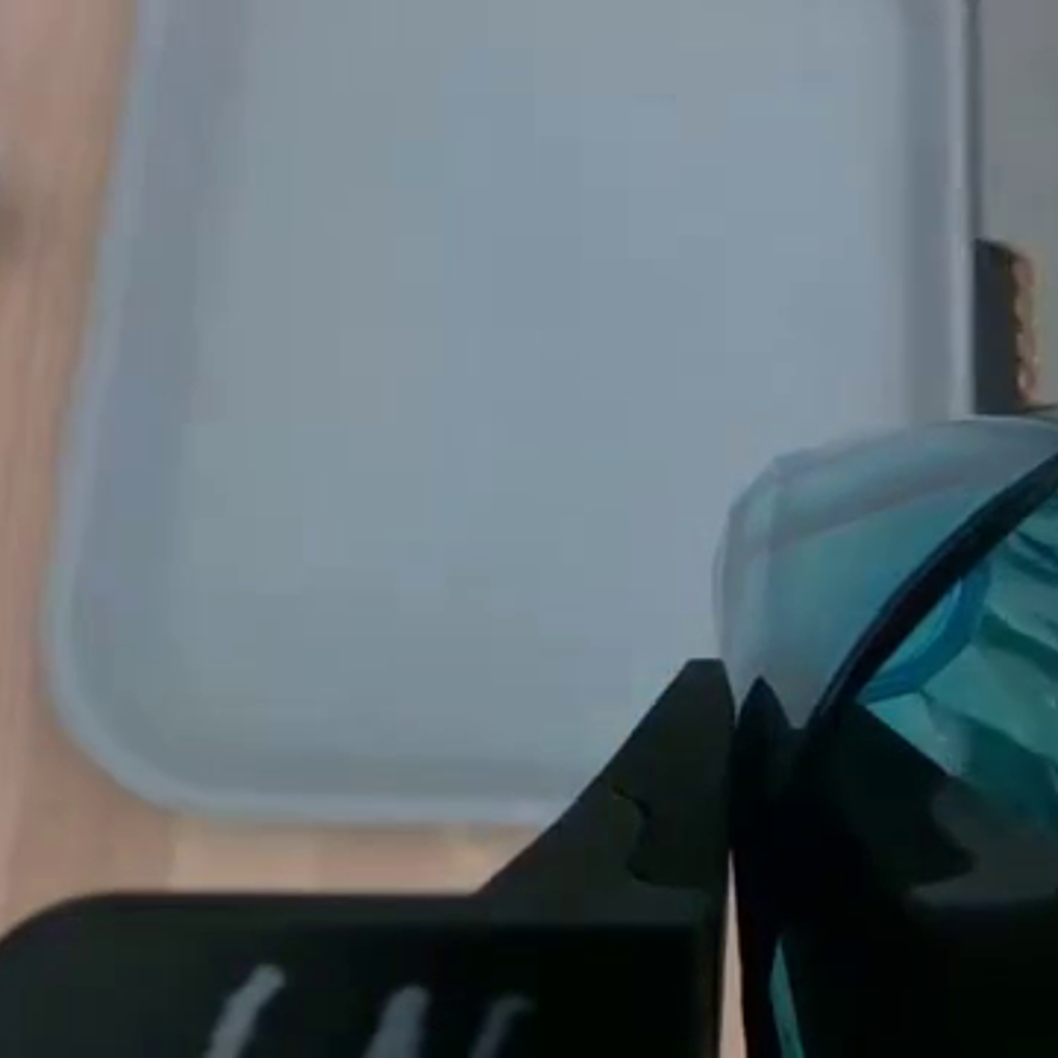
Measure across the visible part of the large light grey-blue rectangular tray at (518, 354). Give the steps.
True size: about 34.1 cm
Edge pixels: (72, 412), (962, 412)
Size in the image = 962 - 72 = 890 px
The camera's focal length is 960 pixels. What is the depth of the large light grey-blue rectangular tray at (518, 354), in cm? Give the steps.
Depth = focal length * true size / size in the image = 960 * 34.1 / 890 = 36.8 cm
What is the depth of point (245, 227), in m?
0.342
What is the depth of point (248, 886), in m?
0.317
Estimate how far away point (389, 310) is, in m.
0.357
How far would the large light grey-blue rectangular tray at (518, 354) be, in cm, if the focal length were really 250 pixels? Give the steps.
Depth = focal length * true size / size in the image = 250 * 34.1 / 890 = 9.6 cm
